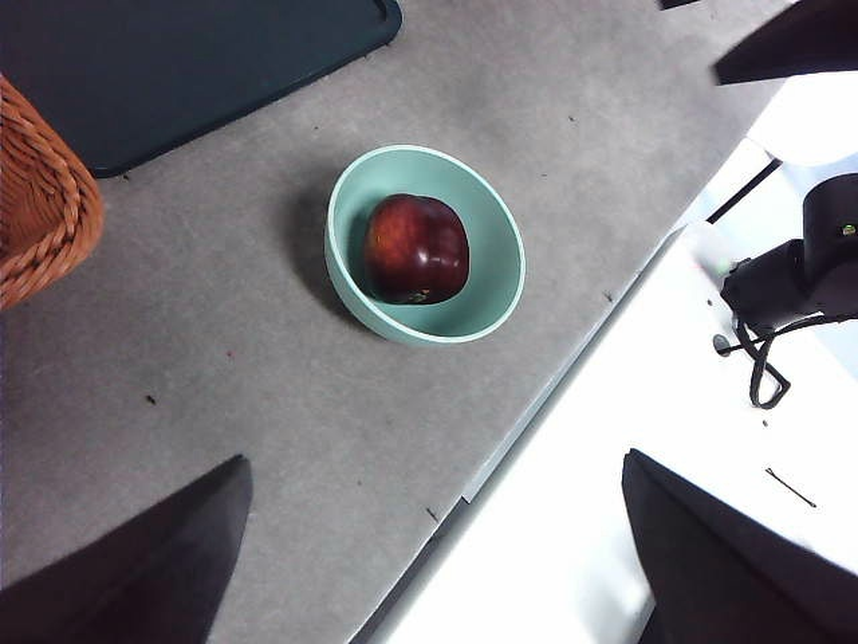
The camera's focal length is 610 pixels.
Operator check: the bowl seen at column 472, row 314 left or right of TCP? right
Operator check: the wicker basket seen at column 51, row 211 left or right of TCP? left
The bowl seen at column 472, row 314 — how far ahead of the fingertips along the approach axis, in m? 0.237
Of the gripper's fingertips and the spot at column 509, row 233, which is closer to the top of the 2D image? The spot at column 509, row 233.
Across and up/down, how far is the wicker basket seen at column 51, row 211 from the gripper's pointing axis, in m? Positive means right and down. (-0.162, -0.025)
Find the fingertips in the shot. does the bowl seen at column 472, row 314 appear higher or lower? Higher.
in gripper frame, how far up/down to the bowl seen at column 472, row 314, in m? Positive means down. 0.051
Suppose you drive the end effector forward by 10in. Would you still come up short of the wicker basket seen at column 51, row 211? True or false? False.
